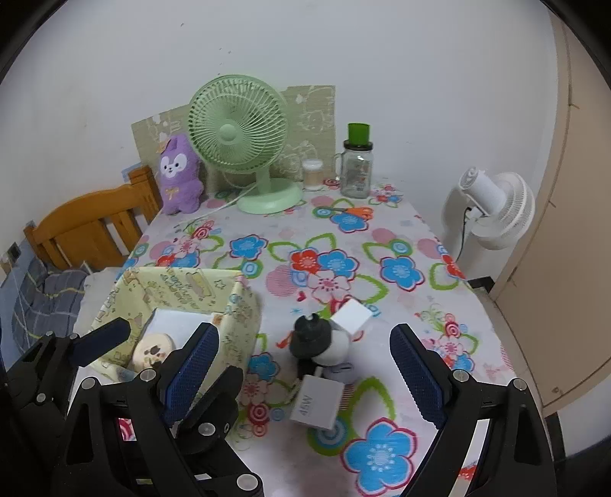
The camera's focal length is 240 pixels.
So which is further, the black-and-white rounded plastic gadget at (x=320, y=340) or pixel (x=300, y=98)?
pixel (x=300, y=98)
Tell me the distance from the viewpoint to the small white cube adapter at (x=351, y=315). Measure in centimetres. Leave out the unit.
29.8
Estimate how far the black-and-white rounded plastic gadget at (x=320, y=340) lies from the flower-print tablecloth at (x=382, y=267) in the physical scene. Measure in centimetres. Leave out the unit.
18.4
